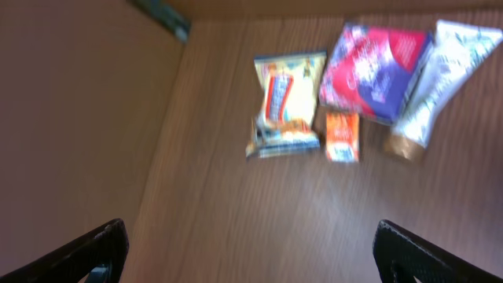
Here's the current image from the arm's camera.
the snack packet at [288, 74] left-right offset relative to the gripper (cm)	right 7
claw alignment to the Pantene tube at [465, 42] (cm)	right 30 and up 5
fingertip plane to the snack packet at [288, 74] (cm)	41
